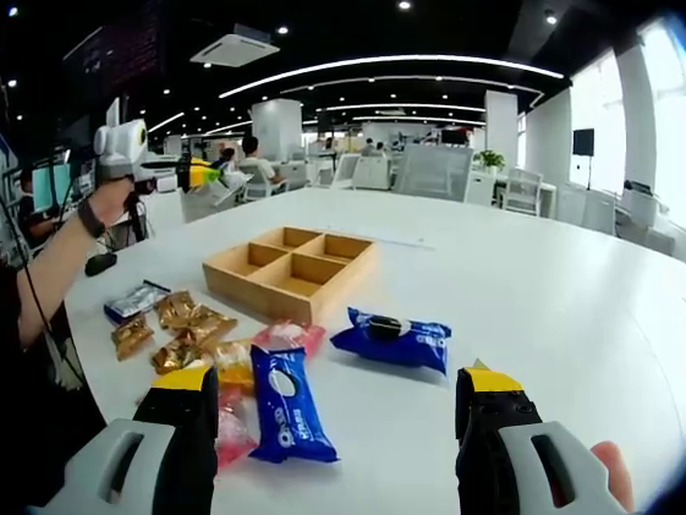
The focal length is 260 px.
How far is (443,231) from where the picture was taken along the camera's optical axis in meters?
0.630

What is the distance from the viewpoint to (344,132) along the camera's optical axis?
5.304 meters

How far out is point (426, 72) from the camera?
12.265ft

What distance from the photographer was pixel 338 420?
0.181 metres

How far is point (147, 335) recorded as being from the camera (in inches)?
9.46

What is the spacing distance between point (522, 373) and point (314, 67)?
477.5 cm

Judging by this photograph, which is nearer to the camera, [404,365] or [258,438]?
[258,438]

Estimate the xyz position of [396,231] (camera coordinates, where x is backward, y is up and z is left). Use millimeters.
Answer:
(-625, 63, -133)

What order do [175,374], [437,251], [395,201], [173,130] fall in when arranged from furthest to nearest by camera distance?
1. [173,130]
2. [395,201]
3. [437,251]
4. [175,374]

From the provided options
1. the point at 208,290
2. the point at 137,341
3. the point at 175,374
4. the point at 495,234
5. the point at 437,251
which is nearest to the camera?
the point at 175,374

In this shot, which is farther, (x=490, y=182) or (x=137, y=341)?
(x=490, y=182)

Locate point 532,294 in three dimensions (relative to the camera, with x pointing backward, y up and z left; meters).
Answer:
(-0.339, -0.062, -0.314)

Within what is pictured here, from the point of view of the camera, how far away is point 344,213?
2.575ft

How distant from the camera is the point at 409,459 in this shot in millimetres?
143

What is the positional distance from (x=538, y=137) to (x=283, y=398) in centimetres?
611.0

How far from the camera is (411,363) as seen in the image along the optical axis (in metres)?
0.226

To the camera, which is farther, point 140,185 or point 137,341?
point 140,185

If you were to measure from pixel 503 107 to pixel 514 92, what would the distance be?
0.510 metres

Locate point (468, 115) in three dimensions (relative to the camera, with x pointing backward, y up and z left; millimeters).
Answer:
(-4830, 3299, -2965)

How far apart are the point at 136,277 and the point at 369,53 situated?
4.323 m

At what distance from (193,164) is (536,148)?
19.850 ft

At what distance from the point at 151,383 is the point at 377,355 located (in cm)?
23.8

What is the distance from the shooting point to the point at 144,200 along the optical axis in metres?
1.487
